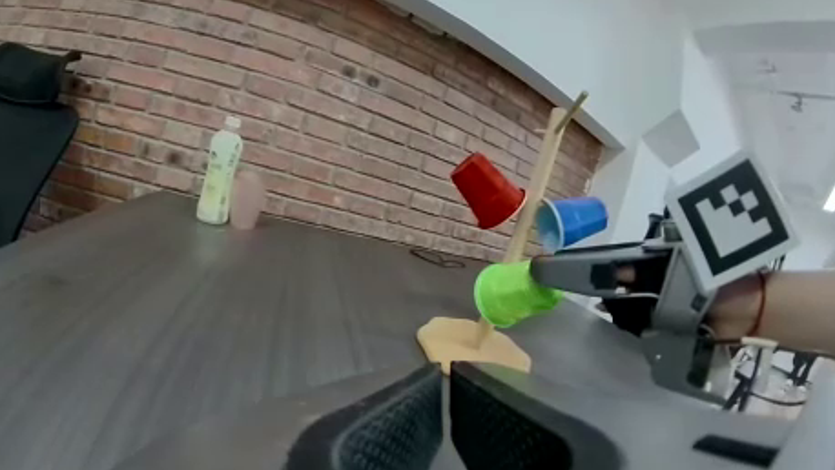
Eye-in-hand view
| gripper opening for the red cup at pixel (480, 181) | 55 millimetres |
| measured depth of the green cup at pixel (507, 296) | 249 millimetres |
